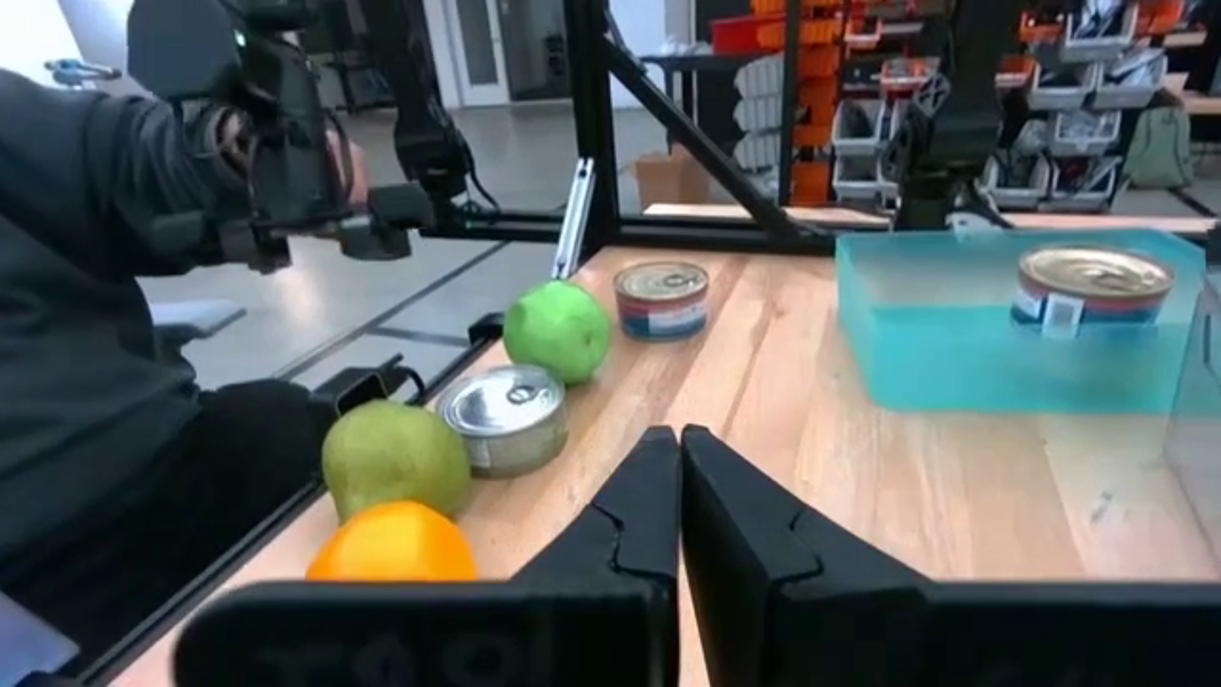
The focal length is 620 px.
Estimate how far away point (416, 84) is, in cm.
75.0
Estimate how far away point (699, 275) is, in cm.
56.2
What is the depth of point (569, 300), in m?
0.460
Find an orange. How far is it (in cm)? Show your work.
Pixel: (395, 544)
Edge pixels: (327, 541), (468, 541)
Apparent size = 468 - 327 = 141 px
Physical size ≈ 5.9 cm
Depth = focal length × physical size / apparent size = 620 × 5.9 / 141 = 25.9 cm
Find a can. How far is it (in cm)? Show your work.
Pixel: (659, 287)
Edge pixels: (617, 301), (704, 301)
Apparent size = 704 - 617 = 87 px
Physical size ≈ 7.6 cm
Depth = focal length × physical size / apparent size = 620 × 7.6 / 87 = 54.2 cm
